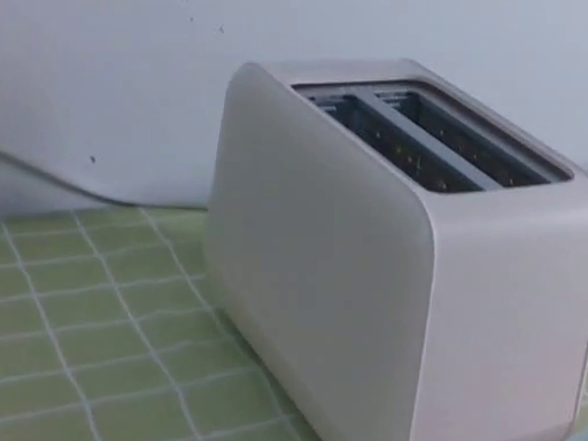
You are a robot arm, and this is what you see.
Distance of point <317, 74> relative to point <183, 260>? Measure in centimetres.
about 19.7 centimetres

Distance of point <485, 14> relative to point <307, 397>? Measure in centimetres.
about 44.5 centimetres

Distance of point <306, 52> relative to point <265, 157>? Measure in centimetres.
about 26.6 centimetres

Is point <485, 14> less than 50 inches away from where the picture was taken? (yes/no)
yes

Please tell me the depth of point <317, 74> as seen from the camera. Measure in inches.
about 23.6 inches

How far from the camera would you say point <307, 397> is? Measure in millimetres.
about 552 millimetres

